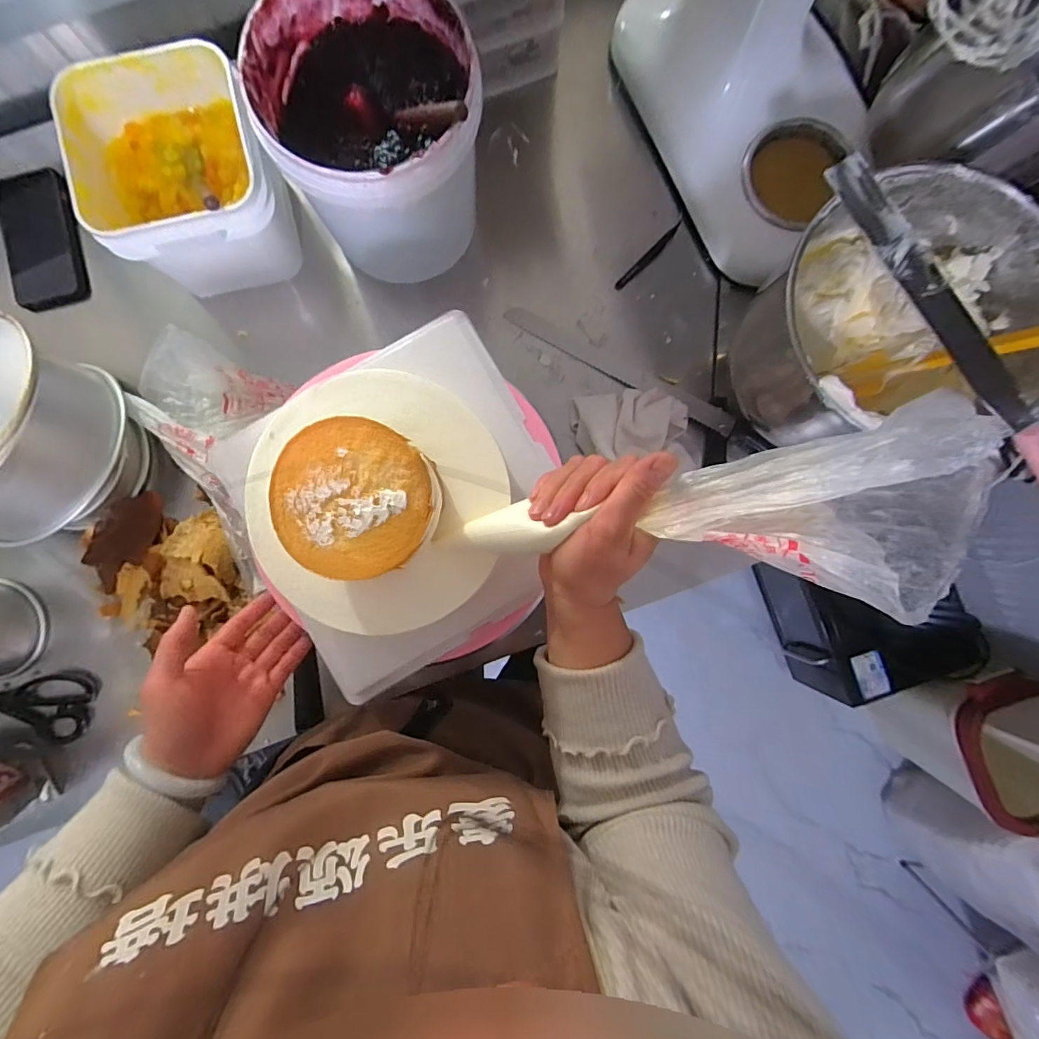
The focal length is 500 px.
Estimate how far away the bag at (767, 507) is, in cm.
29.7
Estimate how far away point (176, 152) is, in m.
0.462
